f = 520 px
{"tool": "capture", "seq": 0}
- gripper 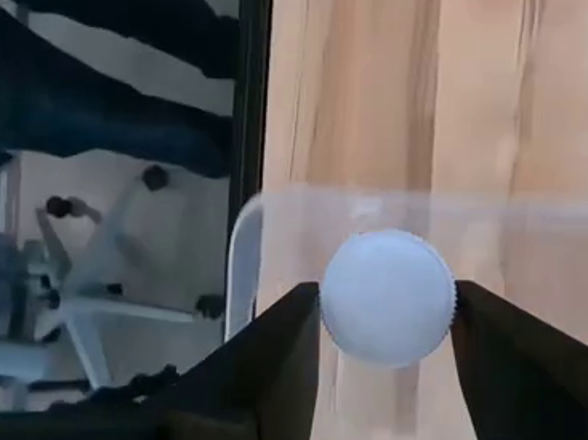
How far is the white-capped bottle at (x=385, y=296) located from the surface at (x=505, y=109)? 162 mm
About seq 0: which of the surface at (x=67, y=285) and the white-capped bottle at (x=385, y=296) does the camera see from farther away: The surface at (x=67, y=285)
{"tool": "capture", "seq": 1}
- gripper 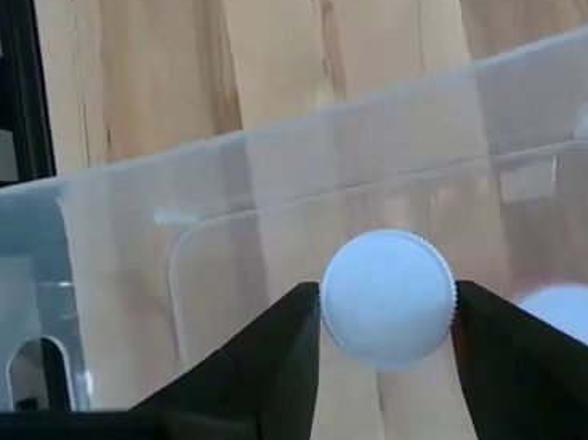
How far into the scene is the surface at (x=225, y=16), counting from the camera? 207 mm
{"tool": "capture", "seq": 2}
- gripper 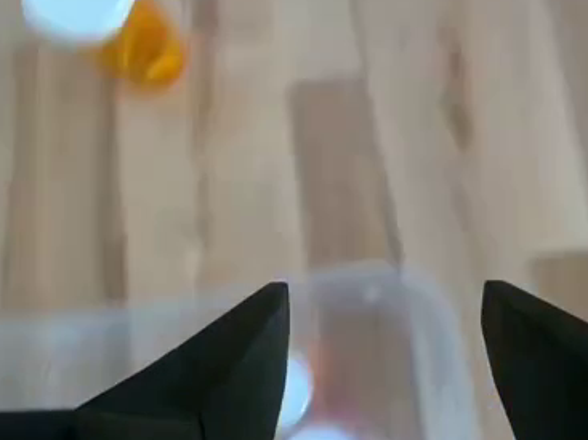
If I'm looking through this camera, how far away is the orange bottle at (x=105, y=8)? 204 mm
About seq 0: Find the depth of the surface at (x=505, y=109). 223 mm
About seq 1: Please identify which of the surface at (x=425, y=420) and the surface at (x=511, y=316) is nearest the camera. The surface at (x=511, y=316)
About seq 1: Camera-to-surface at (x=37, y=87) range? 244 mm
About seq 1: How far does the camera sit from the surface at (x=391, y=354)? 96 mm
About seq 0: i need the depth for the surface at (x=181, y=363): 1364 mm
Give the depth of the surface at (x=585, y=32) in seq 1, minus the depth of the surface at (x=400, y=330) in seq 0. 57 mm
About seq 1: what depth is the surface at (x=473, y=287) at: 99 mm
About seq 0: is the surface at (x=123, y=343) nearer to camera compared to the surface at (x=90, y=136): Nope
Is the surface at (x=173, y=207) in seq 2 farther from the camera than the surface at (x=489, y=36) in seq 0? Yep
